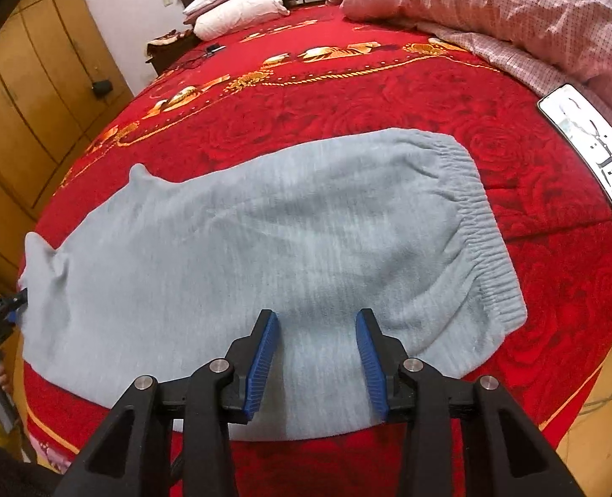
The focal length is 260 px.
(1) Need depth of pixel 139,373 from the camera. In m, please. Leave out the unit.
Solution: 0.134
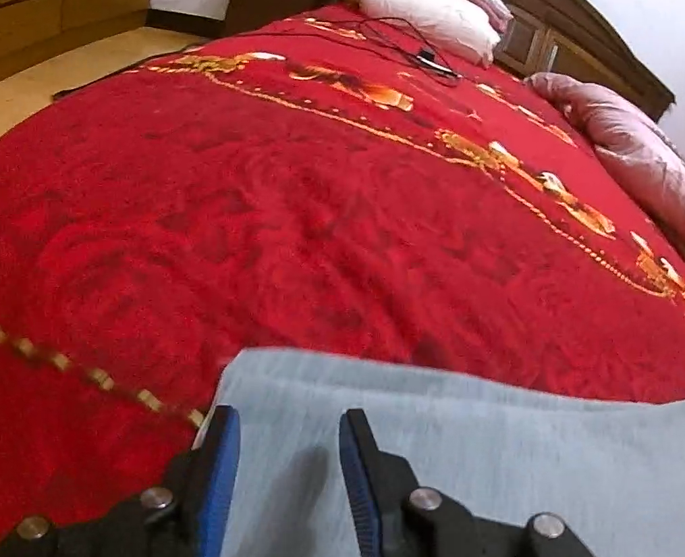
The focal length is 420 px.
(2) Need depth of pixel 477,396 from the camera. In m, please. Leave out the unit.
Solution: 0.160
